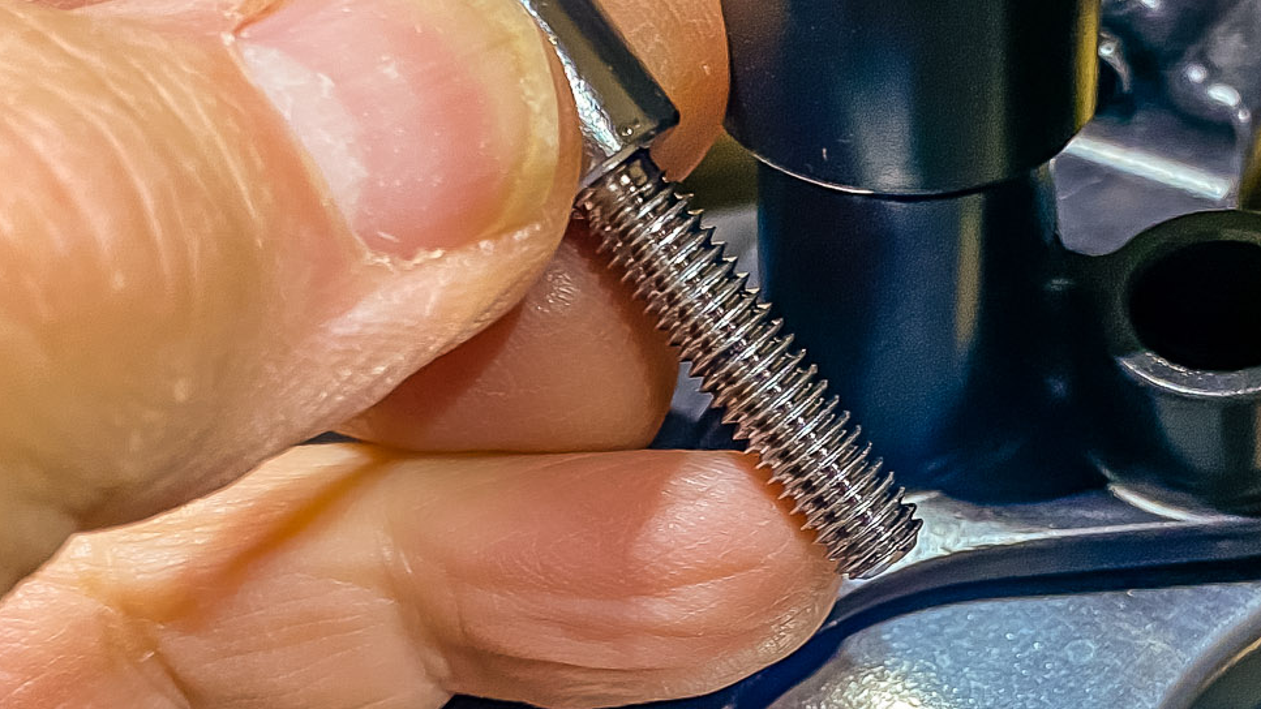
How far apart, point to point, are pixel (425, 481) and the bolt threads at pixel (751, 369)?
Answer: Around 1.8 inches
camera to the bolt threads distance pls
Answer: Around 8.4 inches
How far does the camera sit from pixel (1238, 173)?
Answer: Around 9.5 inches
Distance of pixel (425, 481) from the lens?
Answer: Around 9.8 inches
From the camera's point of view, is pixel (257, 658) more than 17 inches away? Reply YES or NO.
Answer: NO
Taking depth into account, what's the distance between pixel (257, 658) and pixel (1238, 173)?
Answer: Around 3.8 inches
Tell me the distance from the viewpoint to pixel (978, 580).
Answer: Around 9.0 inches
